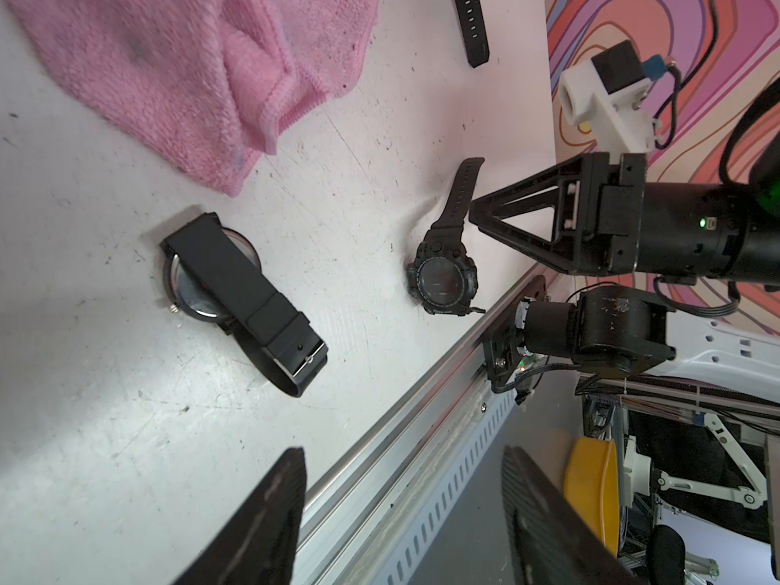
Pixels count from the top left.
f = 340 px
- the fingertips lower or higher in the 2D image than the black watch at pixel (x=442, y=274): lower
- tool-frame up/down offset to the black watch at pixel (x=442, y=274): down by 26 millimeters
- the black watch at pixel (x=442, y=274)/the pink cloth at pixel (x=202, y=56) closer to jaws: the pink cloth
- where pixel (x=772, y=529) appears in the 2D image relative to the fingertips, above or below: below
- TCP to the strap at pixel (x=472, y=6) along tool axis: 319 millimeters
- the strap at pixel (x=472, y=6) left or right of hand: right
